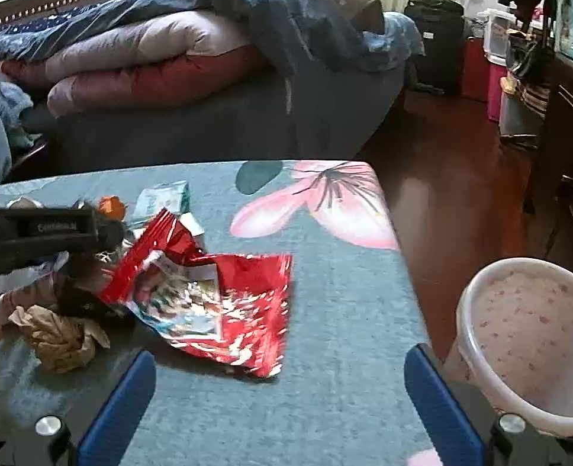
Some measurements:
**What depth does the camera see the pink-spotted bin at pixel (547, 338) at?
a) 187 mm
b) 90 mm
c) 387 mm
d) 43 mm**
c) 387 mm

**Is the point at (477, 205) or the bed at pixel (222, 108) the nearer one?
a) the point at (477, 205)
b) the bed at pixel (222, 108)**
b) the bed at pixel (222, 108)

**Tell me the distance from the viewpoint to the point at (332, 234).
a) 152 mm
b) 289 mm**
b) 289 mm

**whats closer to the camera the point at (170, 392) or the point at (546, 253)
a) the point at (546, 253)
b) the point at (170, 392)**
b) the point at (170, 392)

